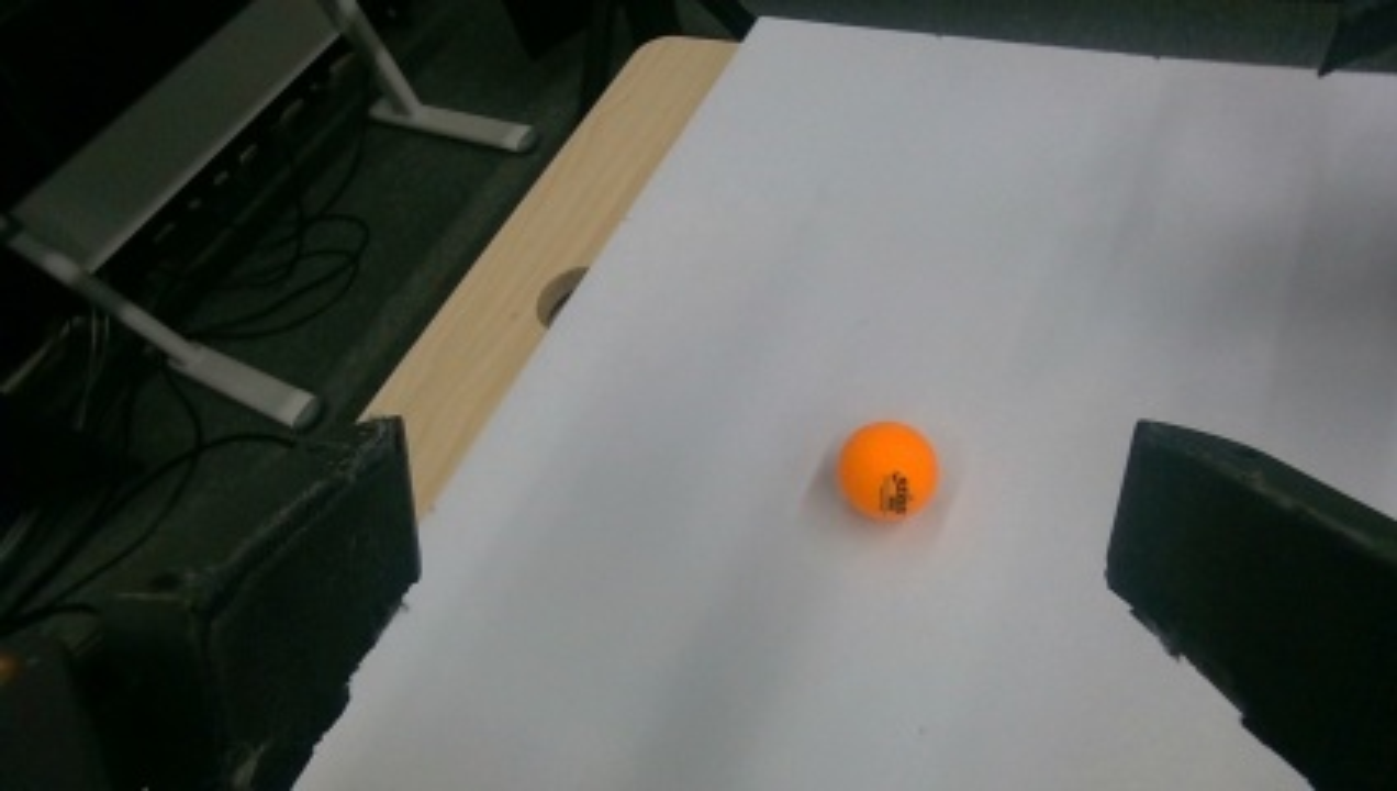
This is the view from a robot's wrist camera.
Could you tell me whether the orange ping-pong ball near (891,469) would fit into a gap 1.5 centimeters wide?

no

